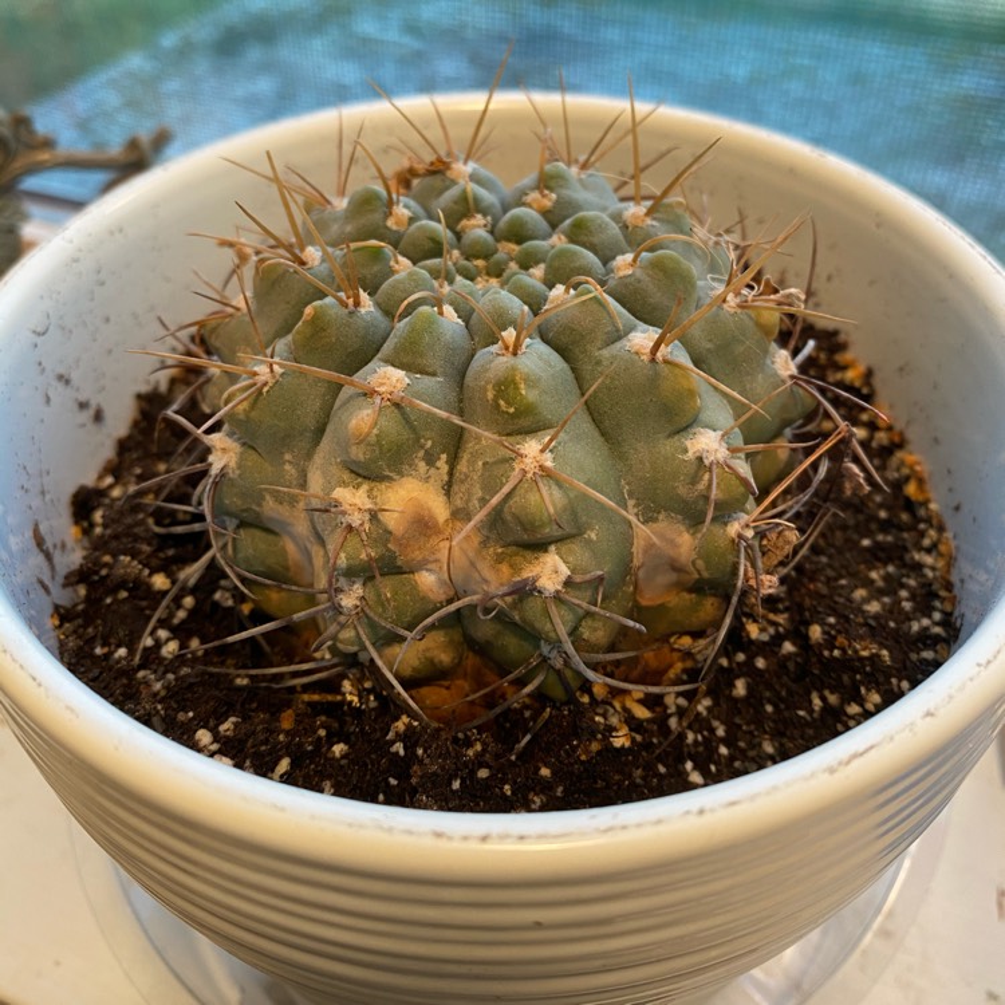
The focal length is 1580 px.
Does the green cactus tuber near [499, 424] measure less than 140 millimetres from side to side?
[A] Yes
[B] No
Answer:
A
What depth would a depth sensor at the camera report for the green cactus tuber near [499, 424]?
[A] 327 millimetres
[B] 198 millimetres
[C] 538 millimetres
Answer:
B
